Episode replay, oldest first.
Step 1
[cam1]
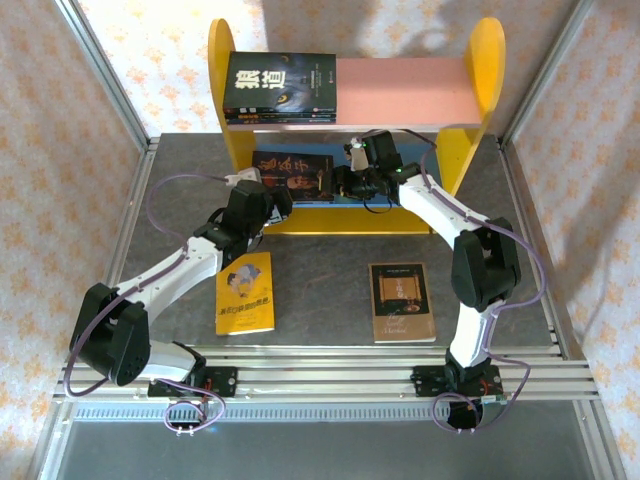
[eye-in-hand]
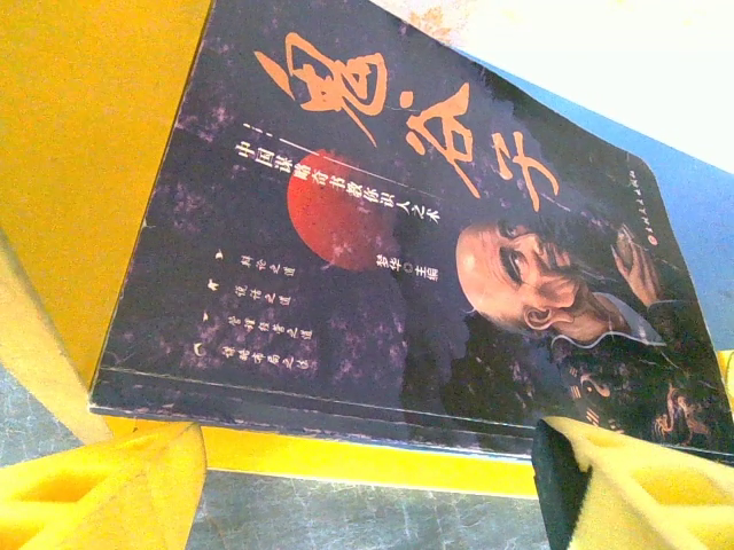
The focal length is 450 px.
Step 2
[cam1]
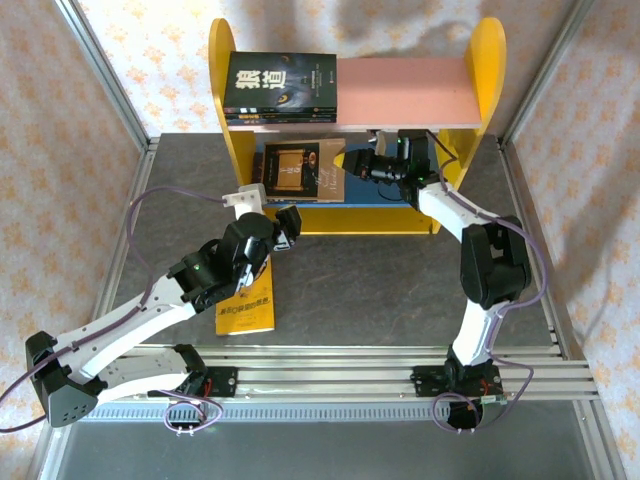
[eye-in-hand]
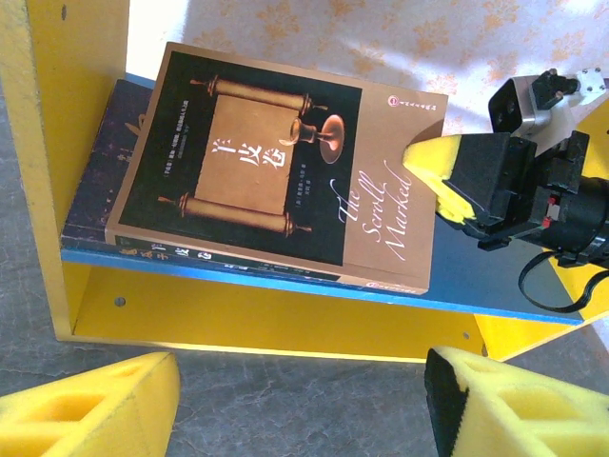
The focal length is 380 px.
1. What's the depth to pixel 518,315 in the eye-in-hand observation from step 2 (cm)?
36.3 cm
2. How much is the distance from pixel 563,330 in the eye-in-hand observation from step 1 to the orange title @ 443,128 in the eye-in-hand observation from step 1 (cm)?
8.4 cm
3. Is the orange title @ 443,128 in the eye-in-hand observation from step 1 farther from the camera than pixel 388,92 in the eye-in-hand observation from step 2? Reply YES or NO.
NO
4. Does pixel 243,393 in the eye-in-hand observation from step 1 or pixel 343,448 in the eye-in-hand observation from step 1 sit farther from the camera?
Pixel 343,448 in the eye-in-hand observation from step 1
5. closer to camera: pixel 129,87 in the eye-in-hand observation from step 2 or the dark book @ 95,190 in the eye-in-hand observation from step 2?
The dark book @ 95,190 in the eye-in-hand observation from step 2
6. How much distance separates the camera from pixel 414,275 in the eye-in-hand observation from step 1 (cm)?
13.8 cm
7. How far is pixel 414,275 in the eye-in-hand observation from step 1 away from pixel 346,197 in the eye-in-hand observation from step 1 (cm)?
3.1 cm
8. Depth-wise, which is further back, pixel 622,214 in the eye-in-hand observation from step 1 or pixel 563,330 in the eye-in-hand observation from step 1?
Pixel 622,214 in the eye-in-hand observation from step 1
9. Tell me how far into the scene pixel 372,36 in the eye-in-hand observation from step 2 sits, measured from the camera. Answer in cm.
53.1 cm
